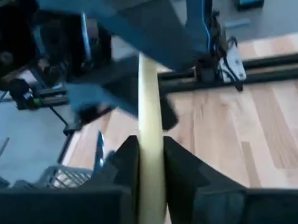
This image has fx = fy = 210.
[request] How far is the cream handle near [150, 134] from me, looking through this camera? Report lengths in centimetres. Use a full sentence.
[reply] In camera coordinates, the cream handle near [150, 134] has a depth of 9.2 cm.
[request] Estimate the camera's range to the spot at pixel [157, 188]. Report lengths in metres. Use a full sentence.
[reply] In camera coordinates, the spot at pixel [157, 188] has a depth of 0.081 m.
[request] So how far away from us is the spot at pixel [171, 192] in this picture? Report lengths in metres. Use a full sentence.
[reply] From the lens, the spot at pixel [171, 192] is about 0.084 m away.
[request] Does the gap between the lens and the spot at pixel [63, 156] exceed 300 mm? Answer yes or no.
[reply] Yes
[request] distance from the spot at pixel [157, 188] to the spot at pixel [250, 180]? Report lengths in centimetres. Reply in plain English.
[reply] Straight-line distance, the spot at pixel [157, 188] to the spot at pixel [250, 180]: 34.1 cm.
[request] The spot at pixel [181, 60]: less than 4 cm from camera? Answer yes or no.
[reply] No
